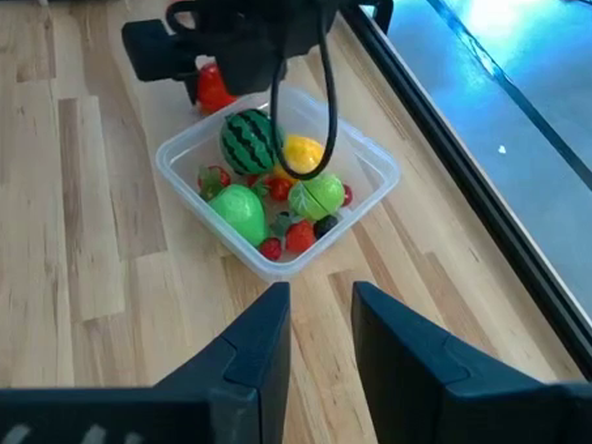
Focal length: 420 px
[request] At a 0.8 inches opening, is the striped watermelon too wide for the gripper fingers? Write 1 for yes and 0 for no.
[reply] 1
[request] How do I get the red tomato @ 213,95 to the location of the striped watermelon @ 247,149? Answer in camera directions: left/right, up/down, forward/back. Give it in inches. Use signs: + is left and up and forward.
[reply] [-1.8, -3.0, -3.2]
[request] with the produce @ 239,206 as reference, is the red tomato @ 213,95 up or down in the image
[reply] up
